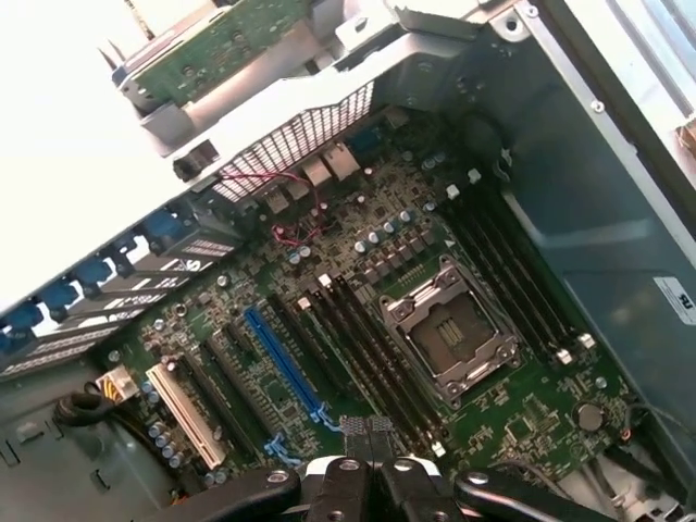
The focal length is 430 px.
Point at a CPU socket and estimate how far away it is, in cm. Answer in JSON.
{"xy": [452, 331], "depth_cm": 32.7}
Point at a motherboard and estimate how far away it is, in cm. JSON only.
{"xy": [387, 293], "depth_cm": 32.8}
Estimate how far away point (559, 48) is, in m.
0.182
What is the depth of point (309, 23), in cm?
33.4
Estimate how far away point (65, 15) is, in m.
0.344
